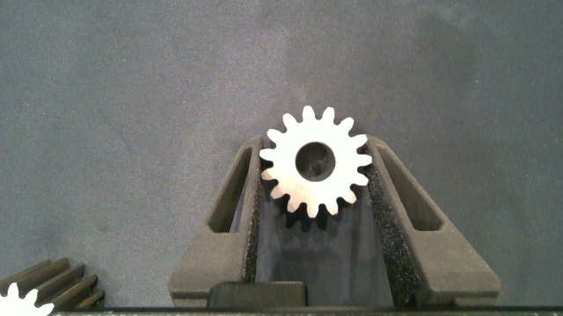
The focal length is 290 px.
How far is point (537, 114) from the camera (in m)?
0.129
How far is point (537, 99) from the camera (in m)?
0.128
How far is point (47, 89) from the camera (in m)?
0.133
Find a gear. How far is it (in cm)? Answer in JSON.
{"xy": [315, 158], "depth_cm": 12.4}
